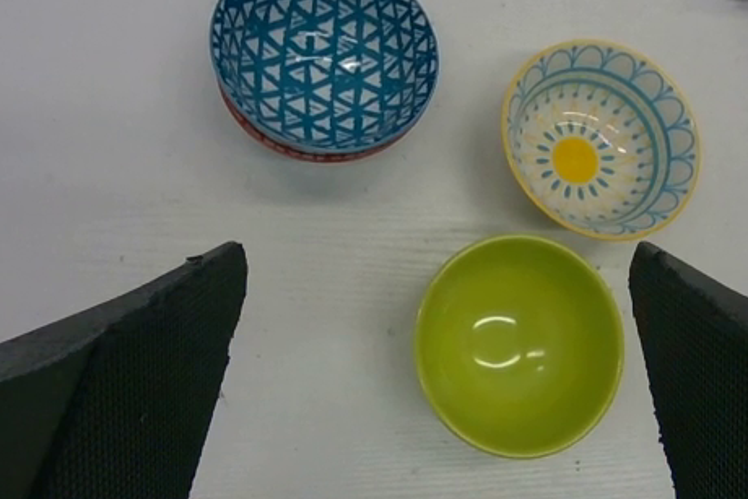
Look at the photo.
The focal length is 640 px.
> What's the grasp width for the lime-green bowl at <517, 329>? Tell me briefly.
I'd estimate 109 mm.
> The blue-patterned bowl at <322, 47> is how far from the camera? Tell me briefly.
The blue-patterned bowl at <322, 47> sits about 376 mm away.
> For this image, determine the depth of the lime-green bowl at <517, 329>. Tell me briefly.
Close to 363 mm.
